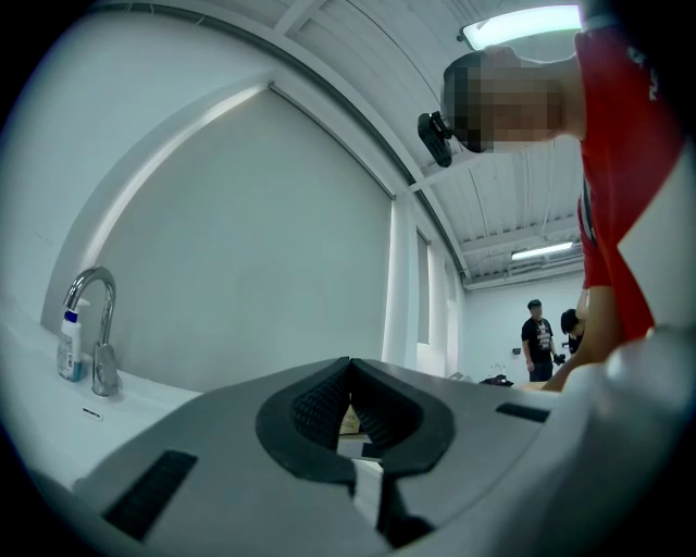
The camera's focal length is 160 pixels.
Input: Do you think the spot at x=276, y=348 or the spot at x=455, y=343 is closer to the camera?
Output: the spot at x=276, y=348
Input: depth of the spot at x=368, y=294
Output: approximately 3.8 ft
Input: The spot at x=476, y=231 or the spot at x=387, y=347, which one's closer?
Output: the spot at x=387, y=347
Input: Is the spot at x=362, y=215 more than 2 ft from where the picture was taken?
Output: yes
